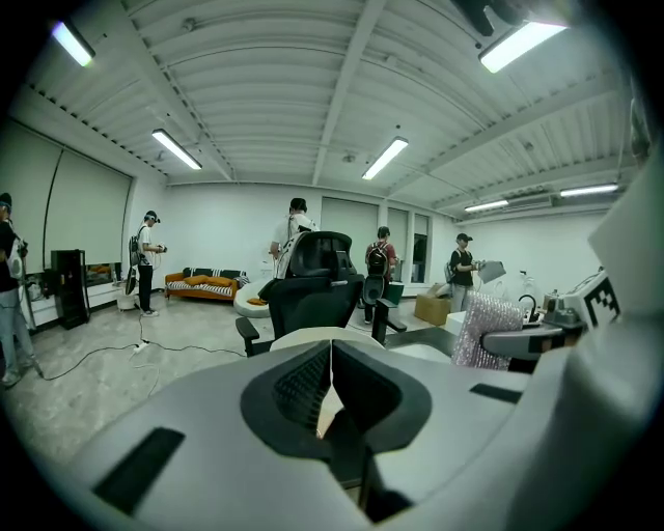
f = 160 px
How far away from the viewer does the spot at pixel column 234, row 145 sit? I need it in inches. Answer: 80.6 inches
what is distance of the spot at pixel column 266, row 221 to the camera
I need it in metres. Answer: 3.415 metres
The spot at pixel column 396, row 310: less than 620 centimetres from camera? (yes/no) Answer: Yes
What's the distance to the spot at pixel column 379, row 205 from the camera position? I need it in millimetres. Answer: 3992 millimetres
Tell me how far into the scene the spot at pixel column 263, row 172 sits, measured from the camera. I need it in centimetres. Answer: 310.6 centimetres
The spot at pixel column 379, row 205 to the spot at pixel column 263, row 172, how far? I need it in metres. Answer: 3.032 metres
